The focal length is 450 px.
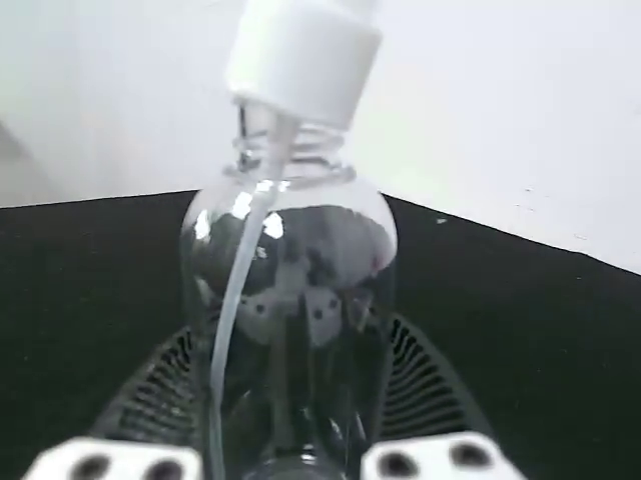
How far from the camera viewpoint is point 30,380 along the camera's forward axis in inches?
6.31

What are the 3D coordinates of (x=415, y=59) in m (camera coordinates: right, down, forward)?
(0.095, -0.168, 0.434)

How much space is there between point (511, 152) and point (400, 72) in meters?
0.139

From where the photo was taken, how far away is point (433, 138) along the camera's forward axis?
436 mm

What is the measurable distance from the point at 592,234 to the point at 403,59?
234 mm

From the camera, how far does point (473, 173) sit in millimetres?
410

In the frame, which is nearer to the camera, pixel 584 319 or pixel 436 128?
pixel 584 319

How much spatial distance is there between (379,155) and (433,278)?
254 millimetres

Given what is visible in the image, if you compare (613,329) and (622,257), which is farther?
(622,257)

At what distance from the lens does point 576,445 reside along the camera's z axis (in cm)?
14.9

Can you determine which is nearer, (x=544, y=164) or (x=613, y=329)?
(x=613, y=329)

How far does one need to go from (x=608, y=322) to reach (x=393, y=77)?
0.315 metres

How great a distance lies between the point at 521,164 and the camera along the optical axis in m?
0.376

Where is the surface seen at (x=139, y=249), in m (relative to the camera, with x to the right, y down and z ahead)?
(-0.101, 0.008, 0.262)

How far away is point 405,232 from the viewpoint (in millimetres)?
326

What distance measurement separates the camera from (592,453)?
0.476 feet

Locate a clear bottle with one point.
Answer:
(299, 269)

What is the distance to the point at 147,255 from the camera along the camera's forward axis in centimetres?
25.6
